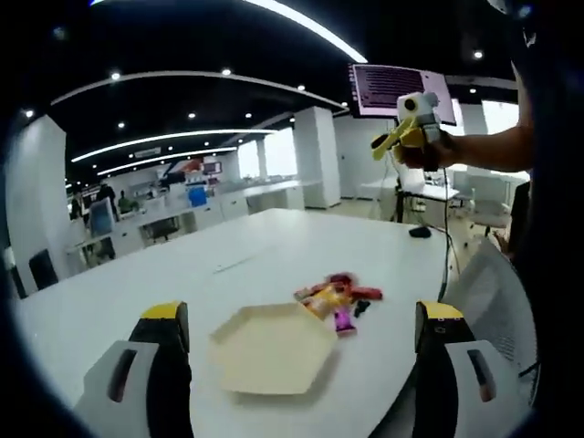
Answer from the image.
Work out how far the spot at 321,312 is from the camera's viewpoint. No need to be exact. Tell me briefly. Close to 349 mm.
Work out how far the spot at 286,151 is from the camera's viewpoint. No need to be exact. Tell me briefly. Close to 5625 mm.
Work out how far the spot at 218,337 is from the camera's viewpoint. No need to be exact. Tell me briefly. Close to 282 mm.
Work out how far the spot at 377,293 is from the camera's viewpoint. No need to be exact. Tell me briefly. Close to 378 mm.
